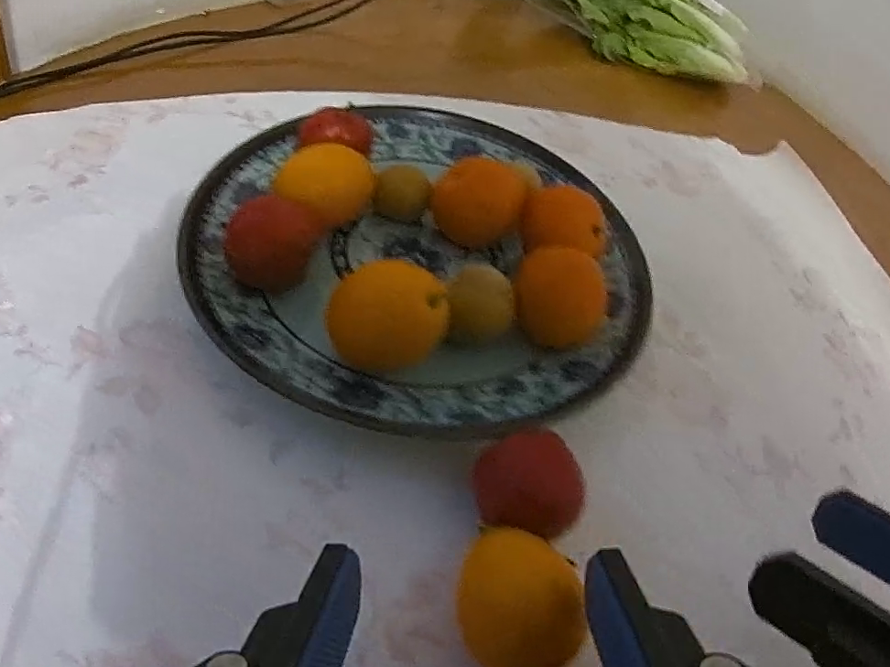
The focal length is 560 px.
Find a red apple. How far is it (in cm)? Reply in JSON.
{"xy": [525, 478], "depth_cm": 14.1}
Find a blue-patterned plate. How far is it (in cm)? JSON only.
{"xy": [489, 391], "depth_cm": 17.6}
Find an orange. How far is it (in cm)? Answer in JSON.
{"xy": [519, 597], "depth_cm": 12.0}
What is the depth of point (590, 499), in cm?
17.2
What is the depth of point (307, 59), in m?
0.306
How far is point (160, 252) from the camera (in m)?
0.186
